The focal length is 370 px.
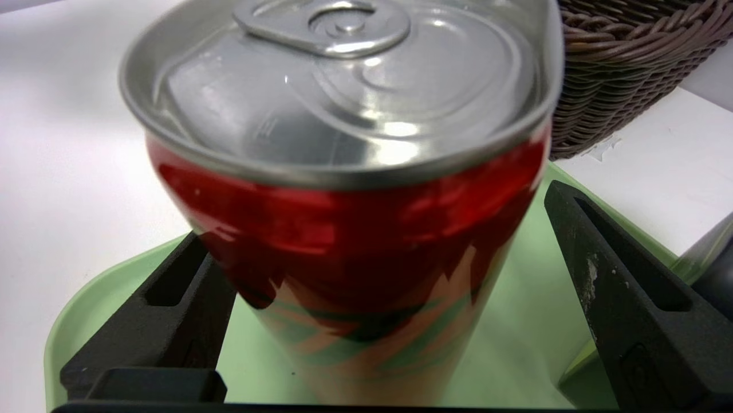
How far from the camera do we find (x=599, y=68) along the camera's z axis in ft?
0.514

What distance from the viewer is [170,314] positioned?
0.233ft

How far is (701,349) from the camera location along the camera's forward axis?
63 mm

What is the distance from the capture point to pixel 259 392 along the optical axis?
156mm

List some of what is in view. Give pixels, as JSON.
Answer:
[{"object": "can", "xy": [354, 230]}]

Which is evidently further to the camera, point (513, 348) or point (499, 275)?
point (499, 275)

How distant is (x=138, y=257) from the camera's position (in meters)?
0.191

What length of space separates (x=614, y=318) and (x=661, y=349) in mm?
14

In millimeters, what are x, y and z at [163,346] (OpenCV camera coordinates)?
(-36, 24, 65)

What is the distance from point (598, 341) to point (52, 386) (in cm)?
20.6

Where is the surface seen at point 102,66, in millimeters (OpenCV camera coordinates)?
(-239, -127, 329)

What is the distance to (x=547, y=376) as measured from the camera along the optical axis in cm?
15.7

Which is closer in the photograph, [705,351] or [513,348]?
[705,351]

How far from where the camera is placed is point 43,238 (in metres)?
0.212

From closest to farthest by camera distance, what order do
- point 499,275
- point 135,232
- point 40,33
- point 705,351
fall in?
point 705,351
point 499,275
point 135,232
point 40,33

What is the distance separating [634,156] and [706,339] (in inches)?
8.67

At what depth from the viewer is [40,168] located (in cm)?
24.8

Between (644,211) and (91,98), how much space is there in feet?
1.331
